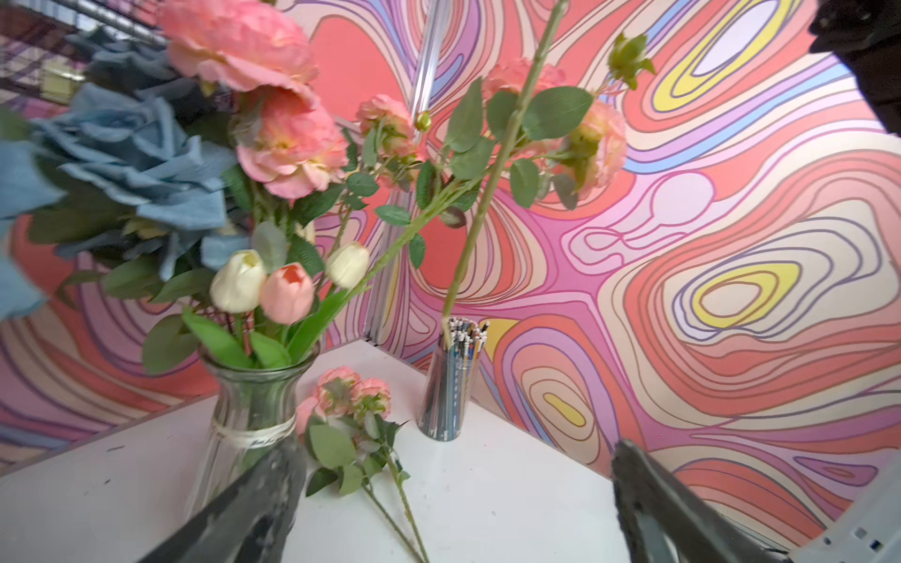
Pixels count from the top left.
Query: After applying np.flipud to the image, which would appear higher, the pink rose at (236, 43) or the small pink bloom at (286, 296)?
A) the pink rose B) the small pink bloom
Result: B)
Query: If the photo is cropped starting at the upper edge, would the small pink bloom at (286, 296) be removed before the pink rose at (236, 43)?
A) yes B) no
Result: B)
